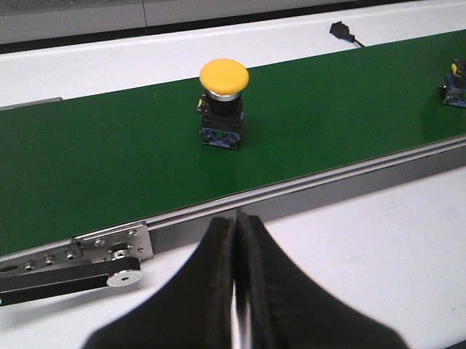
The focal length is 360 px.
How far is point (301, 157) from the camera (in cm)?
32.5
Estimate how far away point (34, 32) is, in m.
0.491
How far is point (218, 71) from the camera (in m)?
0.265
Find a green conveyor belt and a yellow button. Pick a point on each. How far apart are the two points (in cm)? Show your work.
Green conveyor belt: pixel (92, 163), depth: about 30.8 cm
Yellow button: pixel (223, 76), depth: about 26.3 cm
Gap across the image: about 13.1 cm
Depth gap = 30.8 - 26.3 = 4.5 cm
Distance = sqrt(gap across the image^2 + depth gap^2) = sqrt(13.1^2 + 4.5^2) = 13.9 cm
